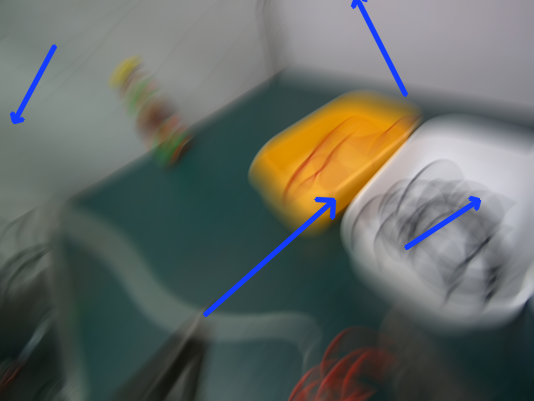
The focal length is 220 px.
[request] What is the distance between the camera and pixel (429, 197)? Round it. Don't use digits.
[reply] Thirty centimetres.
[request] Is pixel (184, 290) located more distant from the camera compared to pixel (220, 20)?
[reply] No.
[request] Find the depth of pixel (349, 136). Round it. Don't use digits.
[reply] Forty-four centimetres.
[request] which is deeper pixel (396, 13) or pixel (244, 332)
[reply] Pixel (396, 13).
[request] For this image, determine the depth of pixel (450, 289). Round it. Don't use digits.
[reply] Twenty-two centimetres.
